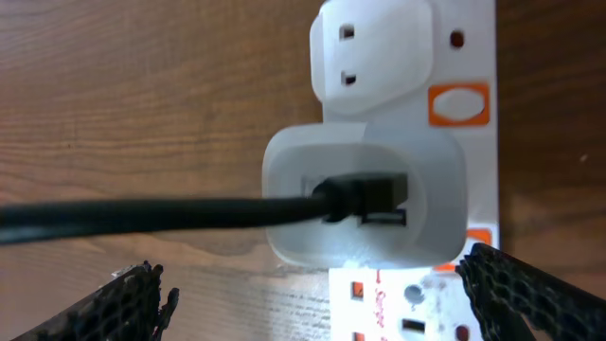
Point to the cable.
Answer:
(170, 213)

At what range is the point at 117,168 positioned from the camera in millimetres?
229

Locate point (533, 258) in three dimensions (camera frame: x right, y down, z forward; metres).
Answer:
(0.096, 0.037, 0.126)

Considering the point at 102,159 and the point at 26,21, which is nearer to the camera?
the point at 102,159

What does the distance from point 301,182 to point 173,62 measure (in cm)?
14.9

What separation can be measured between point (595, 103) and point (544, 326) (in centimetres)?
9.6

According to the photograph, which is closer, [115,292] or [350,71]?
[115,292]

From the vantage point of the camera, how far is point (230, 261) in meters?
0.189

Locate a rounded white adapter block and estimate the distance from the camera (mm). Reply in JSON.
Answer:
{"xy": [427, 170], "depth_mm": 87}

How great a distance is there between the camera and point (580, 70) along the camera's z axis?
4.54 inches

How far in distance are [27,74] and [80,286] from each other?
0.634 feet

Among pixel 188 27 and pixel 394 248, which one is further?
pixel 188 27

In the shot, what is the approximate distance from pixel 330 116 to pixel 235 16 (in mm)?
98

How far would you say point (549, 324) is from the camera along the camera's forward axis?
63 mm

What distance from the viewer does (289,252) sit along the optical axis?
106 millimetres

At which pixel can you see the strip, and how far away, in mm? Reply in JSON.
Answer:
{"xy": [470, 65], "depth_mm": 111}

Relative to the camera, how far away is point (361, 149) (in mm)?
93

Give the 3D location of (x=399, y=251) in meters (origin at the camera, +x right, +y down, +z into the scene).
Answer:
(0.029, 0.024, 0.090)

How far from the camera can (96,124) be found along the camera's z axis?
23.7 cm

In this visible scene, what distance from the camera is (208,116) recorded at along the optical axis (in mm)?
191
